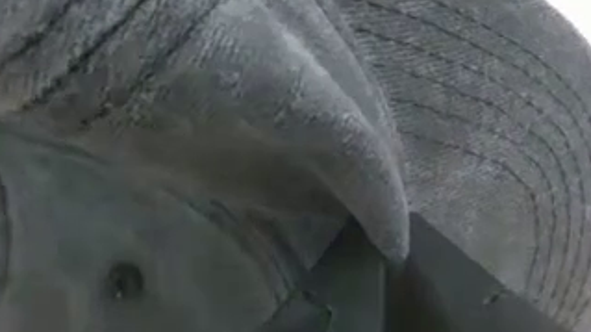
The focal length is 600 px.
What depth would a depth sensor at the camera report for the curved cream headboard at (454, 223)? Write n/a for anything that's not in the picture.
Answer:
n/a
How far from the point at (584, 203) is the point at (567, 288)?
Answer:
2.1 centimeters
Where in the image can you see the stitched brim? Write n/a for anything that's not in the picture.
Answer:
(499, 117)
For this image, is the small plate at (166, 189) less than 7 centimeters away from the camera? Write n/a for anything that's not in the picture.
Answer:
n/a
